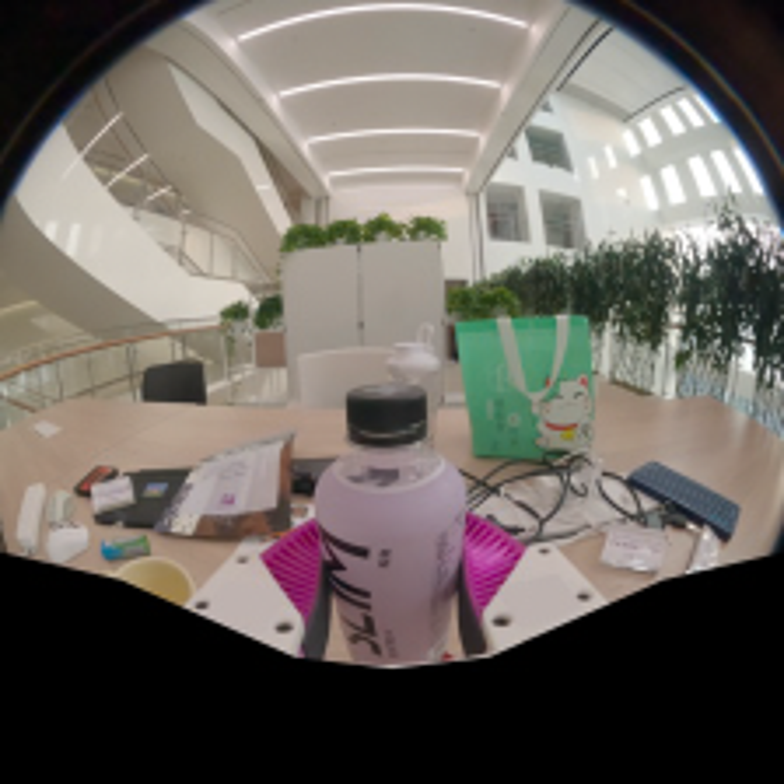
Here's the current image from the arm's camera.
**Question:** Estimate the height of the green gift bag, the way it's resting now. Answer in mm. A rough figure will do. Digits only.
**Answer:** 249

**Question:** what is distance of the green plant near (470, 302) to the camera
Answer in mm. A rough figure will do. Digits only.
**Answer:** 2820

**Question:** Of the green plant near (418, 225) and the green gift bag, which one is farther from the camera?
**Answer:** green plant

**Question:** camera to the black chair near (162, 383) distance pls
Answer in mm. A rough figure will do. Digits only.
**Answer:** 1277

